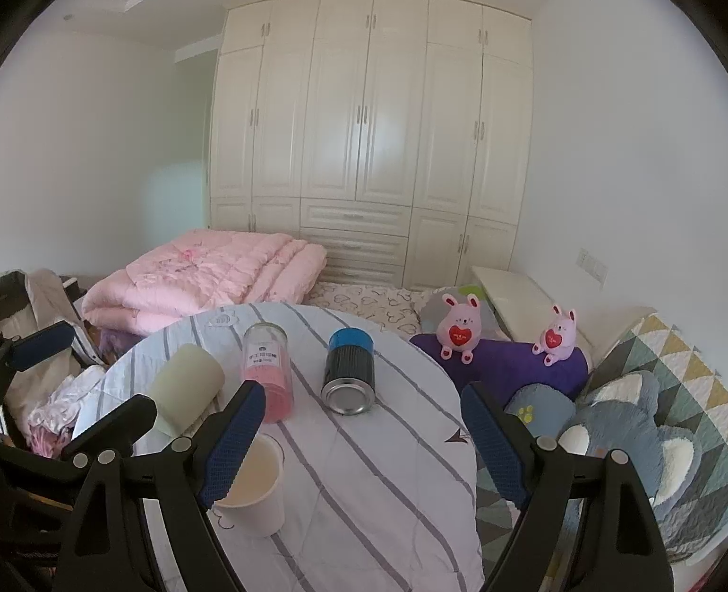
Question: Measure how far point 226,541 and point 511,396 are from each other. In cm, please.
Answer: About 74.2 cm, straight-line.

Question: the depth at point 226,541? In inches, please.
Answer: Its depth is about 6.6 in.

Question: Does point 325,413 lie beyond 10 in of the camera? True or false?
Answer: True

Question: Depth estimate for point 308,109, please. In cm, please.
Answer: Its depth is about 169.5 cm.

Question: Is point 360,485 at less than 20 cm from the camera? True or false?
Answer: False

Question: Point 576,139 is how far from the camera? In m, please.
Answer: Roughly 1.049 m from the viewpoint.

